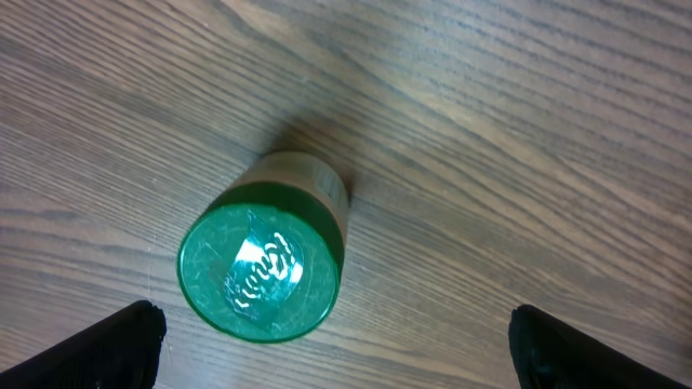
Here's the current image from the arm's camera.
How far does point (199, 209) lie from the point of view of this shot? 22.2 centimeters
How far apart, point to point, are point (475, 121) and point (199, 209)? 17.4 centimeters
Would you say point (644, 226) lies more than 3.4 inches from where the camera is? yes
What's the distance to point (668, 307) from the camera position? 23.1 centimeters
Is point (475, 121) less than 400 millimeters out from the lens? yes
